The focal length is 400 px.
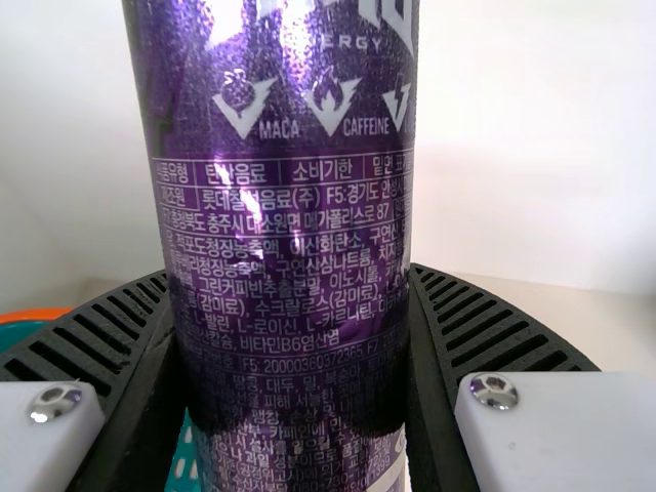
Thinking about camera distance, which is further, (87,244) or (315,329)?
(87,244)

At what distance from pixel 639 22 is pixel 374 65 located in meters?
0.307

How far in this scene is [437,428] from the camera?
6.7cm

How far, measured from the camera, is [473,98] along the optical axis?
322mm

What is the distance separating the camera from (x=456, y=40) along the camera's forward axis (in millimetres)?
290

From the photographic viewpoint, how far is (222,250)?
0.073 meters

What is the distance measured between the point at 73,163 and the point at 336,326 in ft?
1.501

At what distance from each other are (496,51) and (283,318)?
0.298 meters

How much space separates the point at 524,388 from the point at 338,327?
0.033 m

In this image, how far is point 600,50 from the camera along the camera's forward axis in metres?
0.285

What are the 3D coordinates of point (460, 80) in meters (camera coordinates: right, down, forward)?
(0.104, -0.125, 0.312)

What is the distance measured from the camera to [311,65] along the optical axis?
65mm

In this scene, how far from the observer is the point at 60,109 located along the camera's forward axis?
1.239 feet

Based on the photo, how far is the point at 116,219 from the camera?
49.3cm

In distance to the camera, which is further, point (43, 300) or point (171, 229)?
point (43, 300)

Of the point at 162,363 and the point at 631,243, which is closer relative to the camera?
the point at 162,363

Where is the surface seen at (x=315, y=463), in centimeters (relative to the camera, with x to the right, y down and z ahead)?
(-0.3, 4.7, 8.3)

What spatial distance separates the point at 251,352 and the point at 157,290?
1.71 inches

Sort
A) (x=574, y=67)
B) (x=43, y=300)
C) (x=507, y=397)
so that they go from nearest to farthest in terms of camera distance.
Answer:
(x=507, y=397) → (x=574, y=67) → (x=43, y=300)

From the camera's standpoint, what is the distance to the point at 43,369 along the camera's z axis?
0.247 feet

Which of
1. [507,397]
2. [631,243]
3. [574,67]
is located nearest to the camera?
[507,397]

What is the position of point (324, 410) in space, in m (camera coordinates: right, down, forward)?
(-0.001, 0.035, 0.081)

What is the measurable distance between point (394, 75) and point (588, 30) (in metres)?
0.289
